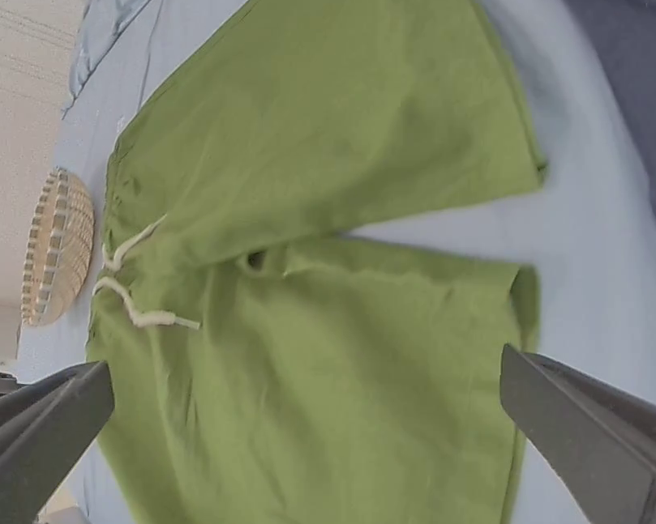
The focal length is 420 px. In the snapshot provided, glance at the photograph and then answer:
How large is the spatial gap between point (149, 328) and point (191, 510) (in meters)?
0.15

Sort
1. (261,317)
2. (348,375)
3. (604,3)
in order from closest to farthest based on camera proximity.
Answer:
(604,3), (348,375), (261,317)

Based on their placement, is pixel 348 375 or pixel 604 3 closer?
pixel 604 3

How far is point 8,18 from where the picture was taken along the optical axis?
1.29 meters

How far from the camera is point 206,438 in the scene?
299 mm

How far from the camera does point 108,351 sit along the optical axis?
0.43 m

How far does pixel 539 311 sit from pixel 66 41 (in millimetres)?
2090

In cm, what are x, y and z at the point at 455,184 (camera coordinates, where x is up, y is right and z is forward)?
(3.3, 5.8, 18.4)

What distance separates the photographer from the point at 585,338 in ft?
0.49

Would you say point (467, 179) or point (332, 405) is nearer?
point (467, 179)

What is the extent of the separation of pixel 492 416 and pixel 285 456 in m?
0.13

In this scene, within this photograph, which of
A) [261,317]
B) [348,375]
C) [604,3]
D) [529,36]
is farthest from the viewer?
[261,317]

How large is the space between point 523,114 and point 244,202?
16.1 centimetres

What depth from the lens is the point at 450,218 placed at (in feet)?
0.64

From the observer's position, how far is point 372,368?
0.683 ft

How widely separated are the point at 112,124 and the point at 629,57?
75.8cm

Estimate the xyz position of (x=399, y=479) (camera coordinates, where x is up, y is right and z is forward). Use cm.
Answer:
(-10.2, 3.3, 19.2)

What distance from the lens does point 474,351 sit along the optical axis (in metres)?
0.17

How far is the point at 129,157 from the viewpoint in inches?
19.63

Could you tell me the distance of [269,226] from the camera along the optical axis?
0.24m

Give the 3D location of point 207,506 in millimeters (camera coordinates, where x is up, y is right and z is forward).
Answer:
(-182, -83, 290)

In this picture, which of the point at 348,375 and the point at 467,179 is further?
the point at 348,375

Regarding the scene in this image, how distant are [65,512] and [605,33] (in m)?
0.78
